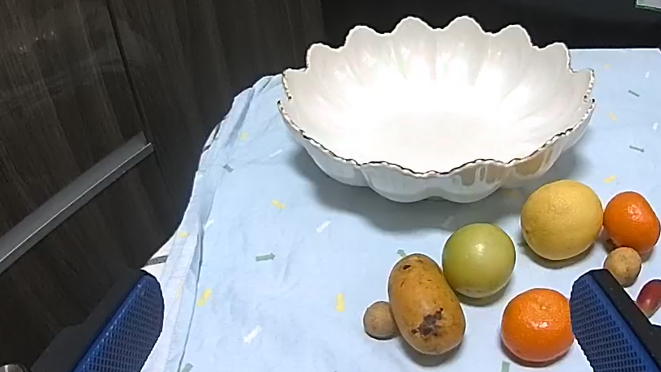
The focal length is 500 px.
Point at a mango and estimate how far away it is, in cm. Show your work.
Pixel: (425, 303)
Opposite edges: (393, 319), (454, 292)
Apparent size = √((454 − 393)² + (319 − 292)²) = 67 px
Real size ≈ 3.7 cm
Distance from the camera = focal length × real size / apparent size = 500 × 3.7 / 67 = 27.6 cm
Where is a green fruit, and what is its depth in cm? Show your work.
Pixel: (478, 259)
Opposite edges: (441, 262), (515, 262)
Apparent size = 515 − 441 = 74 px
Real size ≈ 4.6 cm
Distance from the camera = focal length × real size / apparent size = 500 × 4.6 / 74 = 31.1 cm
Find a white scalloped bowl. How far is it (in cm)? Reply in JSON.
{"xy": [437, 112], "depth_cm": 50.2}
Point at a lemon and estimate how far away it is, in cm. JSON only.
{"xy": [560, 219], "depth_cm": 30.1}
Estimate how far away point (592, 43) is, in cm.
67.8
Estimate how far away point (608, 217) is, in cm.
31.2
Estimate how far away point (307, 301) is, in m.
0.312
